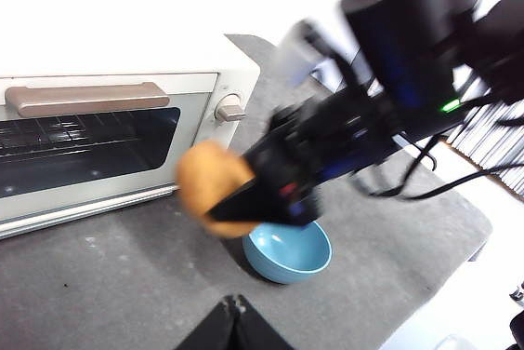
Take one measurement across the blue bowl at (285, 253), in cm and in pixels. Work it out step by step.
True size ≈ 11.1 cm
Edge pixels: (246, 254), (331, 251)
Size in the image = √((331 − 246)² + (254 − 251)²) = 85 px
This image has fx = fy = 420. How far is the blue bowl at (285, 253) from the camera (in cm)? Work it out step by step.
Distance from the camera = focal length × true size ÷ size in the image = 420 × 11.1 ÷ 85 = 54.8 cm
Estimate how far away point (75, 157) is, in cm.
42.6
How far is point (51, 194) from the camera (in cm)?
43.9
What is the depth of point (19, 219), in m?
0.43
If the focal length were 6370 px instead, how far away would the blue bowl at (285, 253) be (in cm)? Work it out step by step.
Distance from the camera = focal length × true size ÷ size in the image = 6370 × 11.1 ÷ 85 = 831.8 cm
